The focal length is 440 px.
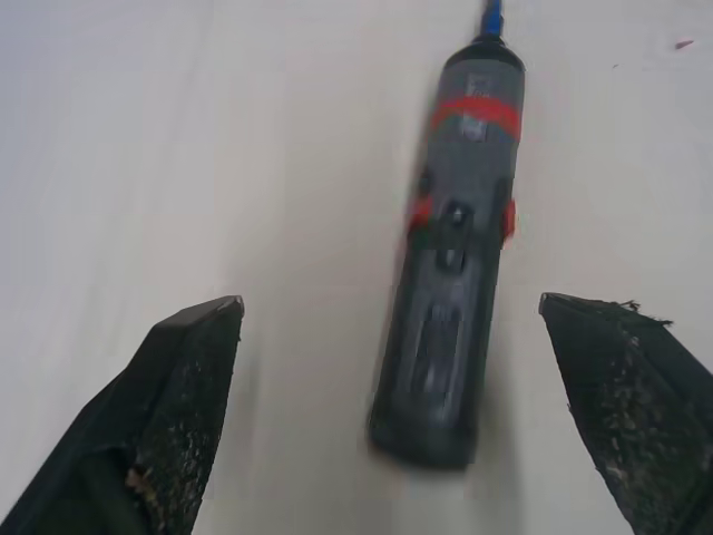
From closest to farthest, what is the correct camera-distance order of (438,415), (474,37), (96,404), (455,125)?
(96,404), (438,415), (455,125), (474,37)

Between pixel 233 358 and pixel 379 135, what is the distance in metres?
0.12

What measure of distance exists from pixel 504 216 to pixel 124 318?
0.478ft

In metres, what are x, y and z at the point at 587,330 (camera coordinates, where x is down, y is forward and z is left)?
(0.011, 0.083, -0.044)

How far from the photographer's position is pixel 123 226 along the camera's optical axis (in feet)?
0.61

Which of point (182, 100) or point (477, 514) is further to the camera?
point (182, 100)

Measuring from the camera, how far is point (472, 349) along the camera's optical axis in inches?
4.99

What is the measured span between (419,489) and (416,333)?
0.05 m

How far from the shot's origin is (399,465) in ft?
0.44

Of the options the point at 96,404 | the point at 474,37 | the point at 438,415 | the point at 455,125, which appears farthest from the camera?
the point at 474,37

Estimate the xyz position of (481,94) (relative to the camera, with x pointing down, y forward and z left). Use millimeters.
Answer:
(-62, 152, -44)

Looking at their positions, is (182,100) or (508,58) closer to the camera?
(508,58)

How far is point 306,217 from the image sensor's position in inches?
6.85

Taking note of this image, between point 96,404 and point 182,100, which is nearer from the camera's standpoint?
point 96,404

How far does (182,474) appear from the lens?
0.07m

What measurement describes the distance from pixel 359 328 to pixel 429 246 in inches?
1.51

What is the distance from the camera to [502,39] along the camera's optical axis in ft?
0.58

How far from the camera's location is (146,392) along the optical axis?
0.205 feet

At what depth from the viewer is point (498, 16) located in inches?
7.12

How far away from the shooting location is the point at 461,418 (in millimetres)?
122

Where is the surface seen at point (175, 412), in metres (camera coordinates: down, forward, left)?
(0.021, 0.066, 0.027)

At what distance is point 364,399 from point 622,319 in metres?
0.09
